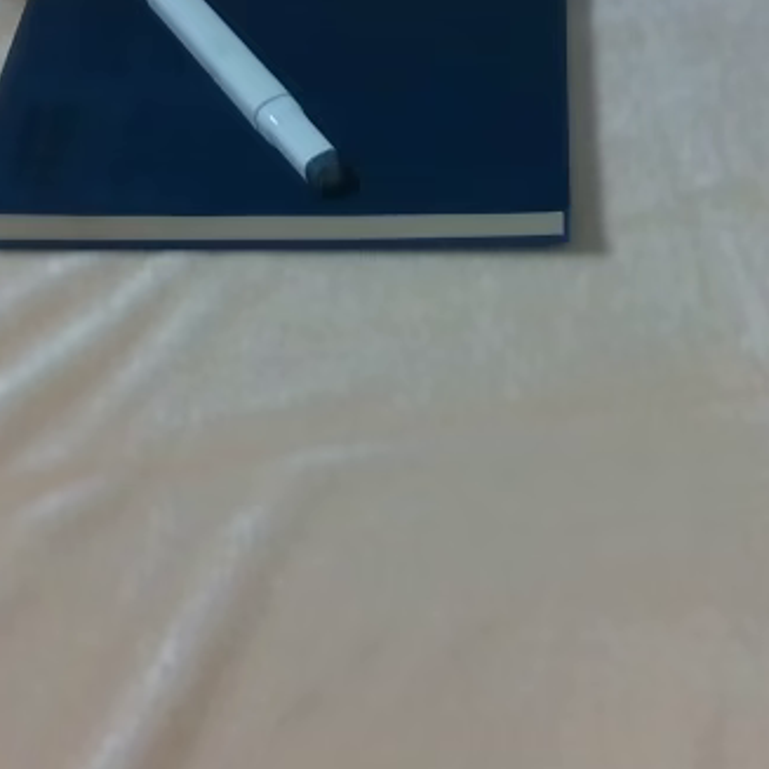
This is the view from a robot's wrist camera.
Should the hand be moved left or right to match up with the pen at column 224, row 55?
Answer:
Left.
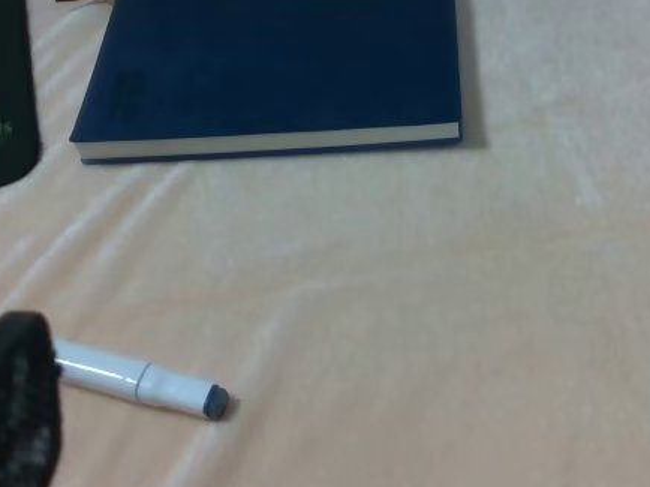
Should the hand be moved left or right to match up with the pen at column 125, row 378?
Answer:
Left.
